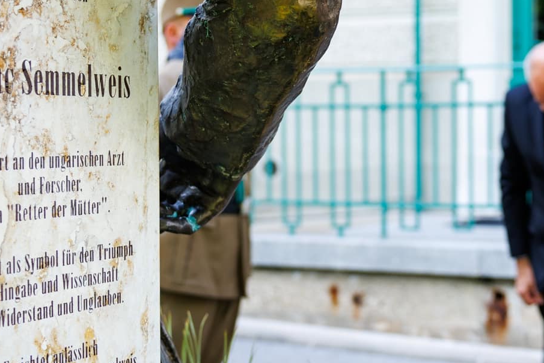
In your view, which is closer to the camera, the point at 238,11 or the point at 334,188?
the point at 238,11

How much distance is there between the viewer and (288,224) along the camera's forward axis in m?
8.31

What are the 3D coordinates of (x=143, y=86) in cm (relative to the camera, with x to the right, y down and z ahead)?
(-19, -14, 174)

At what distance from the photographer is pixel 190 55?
1732 mm

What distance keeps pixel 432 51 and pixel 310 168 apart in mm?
1333

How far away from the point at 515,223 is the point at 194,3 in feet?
5.06

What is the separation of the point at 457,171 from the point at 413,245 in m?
1.65

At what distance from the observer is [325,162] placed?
930cm

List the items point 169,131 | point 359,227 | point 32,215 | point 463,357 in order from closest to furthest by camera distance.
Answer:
point 32,215 → point 169,131 → point 463,357 → point 359,227

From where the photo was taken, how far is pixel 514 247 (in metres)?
4.69

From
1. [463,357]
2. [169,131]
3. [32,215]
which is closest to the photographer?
[32,215]

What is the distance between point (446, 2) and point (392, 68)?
1.27 metres

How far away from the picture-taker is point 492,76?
8.87 m

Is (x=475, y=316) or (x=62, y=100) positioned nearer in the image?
(x=62, y=100)

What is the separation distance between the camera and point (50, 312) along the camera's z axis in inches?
61.5

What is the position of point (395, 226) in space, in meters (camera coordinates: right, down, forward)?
(0.90, 0.33, 8.48)

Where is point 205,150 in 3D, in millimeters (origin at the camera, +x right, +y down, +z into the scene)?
(-103, -47, 1817)

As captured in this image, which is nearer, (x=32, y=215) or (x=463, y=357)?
(x=32, y=215)

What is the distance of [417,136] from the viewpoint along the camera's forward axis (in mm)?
8692

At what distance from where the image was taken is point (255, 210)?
9.08m

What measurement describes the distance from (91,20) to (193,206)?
0.40 meters

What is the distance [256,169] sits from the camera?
30.5 feet

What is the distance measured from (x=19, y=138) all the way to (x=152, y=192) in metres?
0.30
